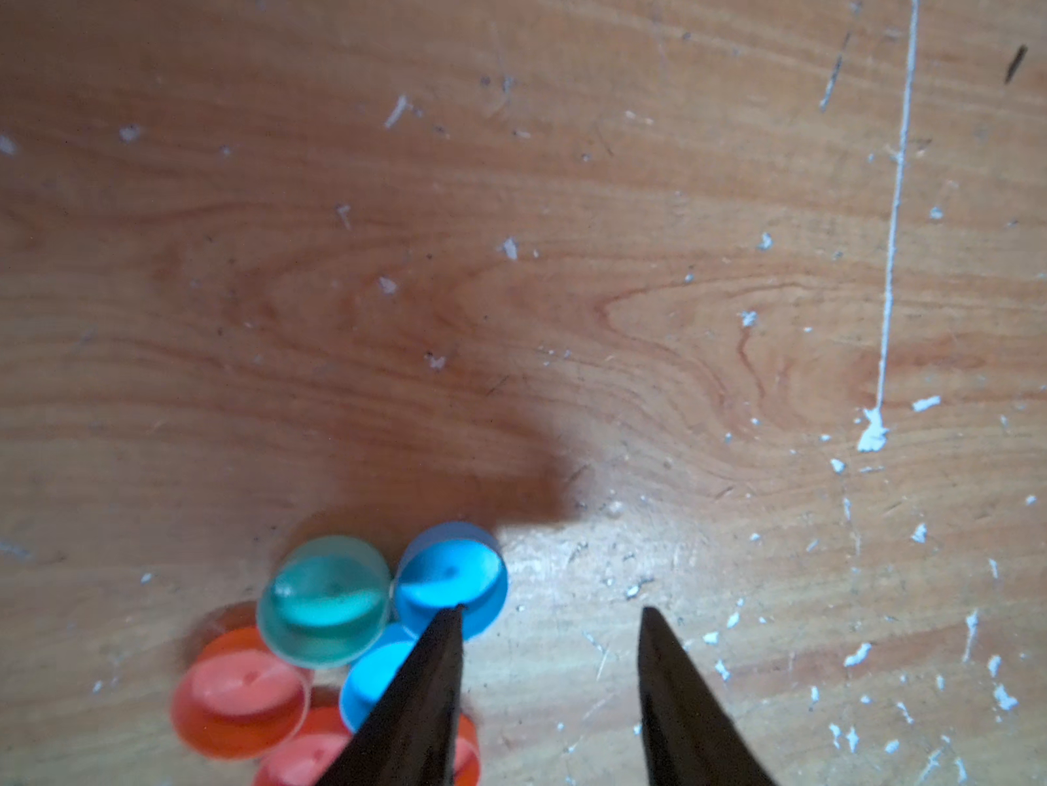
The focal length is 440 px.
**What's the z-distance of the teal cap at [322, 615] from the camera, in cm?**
9.7

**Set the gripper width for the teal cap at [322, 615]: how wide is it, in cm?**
2.6

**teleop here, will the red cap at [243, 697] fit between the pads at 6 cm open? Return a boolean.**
true

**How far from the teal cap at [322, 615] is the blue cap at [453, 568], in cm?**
2.9

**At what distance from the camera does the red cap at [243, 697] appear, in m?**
0.099

